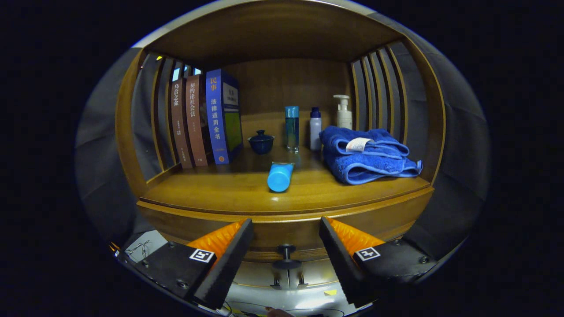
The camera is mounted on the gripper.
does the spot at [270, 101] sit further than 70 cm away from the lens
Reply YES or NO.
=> NO.
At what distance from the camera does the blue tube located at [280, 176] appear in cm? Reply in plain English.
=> About 18 cm.
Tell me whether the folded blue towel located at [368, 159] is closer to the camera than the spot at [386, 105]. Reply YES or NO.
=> YES.
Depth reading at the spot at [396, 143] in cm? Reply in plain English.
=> Its depth is about 20 cm.
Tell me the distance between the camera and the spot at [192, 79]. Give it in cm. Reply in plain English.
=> I'd estimate 23 cm.
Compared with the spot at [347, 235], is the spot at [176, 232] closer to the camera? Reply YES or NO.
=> NO.
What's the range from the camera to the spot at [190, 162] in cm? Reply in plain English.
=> I'd say 30 cm.
